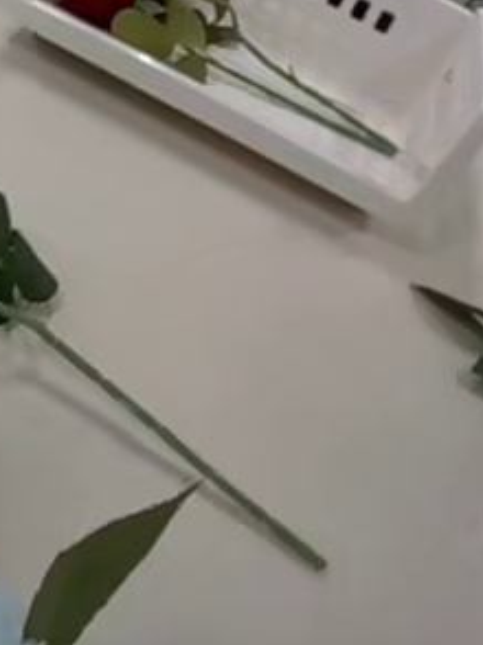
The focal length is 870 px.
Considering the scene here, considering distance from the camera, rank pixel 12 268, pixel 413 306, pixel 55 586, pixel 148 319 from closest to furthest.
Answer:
pixel 55 586 → pixel 12 268 → pixel 148 319 → pixel 413 306

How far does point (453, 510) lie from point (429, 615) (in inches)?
2.85

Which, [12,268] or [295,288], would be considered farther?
[295,288]

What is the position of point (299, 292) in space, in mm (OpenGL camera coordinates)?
(36, 20, -555)

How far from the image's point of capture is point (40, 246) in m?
0.471

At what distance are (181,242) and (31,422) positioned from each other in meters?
0.185

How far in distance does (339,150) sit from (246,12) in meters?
0.201

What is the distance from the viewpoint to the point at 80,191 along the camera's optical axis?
525mm

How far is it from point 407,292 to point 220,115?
18.0cm

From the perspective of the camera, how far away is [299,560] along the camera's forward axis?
406mm

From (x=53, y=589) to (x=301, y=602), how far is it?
0.694ft

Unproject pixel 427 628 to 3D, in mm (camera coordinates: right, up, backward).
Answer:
(82, -136, -415)

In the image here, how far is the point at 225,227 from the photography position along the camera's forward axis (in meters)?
0.570

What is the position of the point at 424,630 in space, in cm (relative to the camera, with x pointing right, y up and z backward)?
(8.0, -13.7, -41.4)

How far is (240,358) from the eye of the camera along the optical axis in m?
0.484

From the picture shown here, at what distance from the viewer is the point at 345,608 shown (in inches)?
15.79

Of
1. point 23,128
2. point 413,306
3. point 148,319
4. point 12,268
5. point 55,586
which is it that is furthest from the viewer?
point 413,306

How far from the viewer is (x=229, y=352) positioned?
0.484 metres

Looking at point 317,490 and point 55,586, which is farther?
point 317,490

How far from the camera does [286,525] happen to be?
0.417 m

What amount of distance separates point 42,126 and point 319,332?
8.88 inches

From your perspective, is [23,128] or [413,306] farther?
[413,306]

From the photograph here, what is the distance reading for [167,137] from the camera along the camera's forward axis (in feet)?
2.035
